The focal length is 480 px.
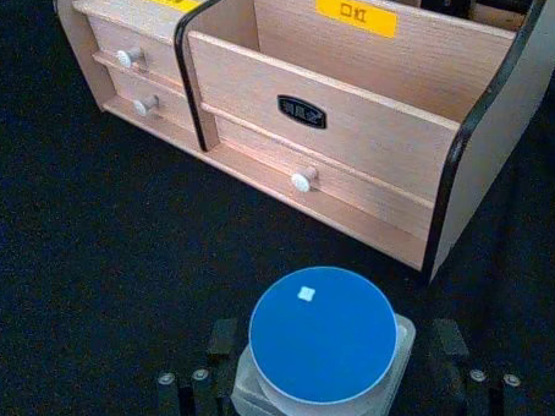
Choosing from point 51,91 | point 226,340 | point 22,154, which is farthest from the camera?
point 51,91

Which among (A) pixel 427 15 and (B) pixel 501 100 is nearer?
(B) pixel 501 100

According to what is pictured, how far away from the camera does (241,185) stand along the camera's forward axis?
0.309 metres

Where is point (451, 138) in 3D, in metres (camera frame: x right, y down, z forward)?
(0.072, -0.029, 0.193)

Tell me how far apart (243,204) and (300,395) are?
0.155 m

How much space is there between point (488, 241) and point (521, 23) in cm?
11.6

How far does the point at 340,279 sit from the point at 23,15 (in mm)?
488

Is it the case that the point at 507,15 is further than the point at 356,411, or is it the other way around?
the point at 507,15

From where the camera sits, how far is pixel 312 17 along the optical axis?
0.892ft

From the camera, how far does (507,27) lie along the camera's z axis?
0.738 ft

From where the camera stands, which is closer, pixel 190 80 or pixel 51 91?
pixel 190 80

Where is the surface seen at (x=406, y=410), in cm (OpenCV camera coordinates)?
(5.6, 8.8, 21.0)

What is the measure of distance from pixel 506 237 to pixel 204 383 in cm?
19.4

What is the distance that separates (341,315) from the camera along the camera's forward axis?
17.7 cm

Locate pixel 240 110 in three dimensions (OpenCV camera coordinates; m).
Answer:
(-0.021, -0.056, 0.277)

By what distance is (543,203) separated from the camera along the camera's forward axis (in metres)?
0.270

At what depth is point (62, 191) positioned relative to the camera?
0.321 meters

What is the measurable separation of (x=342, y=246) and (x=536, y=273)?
102 mm

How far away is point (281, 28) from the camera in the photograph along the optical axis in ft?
0.960

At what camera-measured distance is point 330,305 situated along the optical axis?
7.10 inches

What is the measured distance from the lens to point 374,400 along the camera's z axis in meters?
0.168

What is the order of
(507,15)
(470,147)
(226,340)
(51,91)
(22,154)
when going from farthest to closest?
1. (51,91)
2. (22,154)
3. (507,15)
4. (470,147)
5. (226,340)

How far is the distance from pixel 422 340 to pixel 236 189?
0.145 metres
